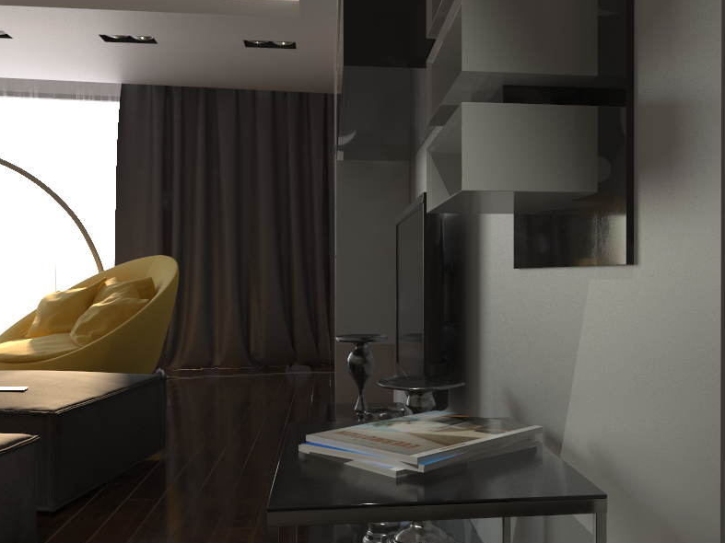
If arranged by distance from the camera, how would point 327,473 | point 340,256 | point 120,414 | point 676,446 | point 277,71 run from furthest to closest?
point 277,71 → point 340,256 → point 120,414 → point 327,473 → point 676,446

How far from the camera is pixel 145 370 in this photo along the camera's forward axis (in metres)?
5.35

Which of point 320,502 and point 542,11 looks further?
point 542,11

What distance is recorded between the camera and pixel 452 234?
279 cm

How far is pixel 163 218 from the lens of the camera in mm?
7356

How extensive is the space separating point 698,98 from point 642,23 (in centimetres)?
22

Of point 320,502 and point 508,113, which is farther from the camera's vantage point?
point 508,113

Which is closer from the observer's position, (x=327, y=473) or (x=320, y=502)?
(x=320, y=502)

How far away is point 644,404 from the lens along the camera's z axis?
107cm

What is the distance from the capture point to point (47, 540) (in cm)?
271

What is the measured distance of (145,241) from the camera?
7352 millimetres

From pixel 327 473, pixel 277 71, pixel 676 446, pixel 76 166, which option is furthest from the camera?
pixel 76 166

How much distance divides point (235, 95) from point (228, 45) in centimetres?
150

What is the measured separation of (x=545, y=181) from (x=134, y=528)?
7.06 ft

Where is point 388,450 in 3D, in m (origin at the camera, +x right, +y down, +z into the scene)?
(0.04, 0.27, 1.21)

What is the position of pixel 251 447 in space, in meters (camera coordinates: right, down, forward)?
(-0.55, 0.88, 4.09)

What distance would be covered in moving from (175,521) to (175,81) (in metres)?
4.95

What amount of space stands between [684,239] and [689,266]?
4 cm

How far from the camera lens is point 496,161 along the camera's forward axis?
122cm

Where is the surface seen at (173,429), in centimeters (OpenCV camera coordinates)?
(-104, 88, 462)

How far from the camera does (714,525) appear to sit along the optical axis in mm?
865

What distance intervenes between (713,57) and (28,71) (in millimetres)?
6837

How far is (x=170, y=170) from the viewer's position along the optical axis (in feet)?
24.4
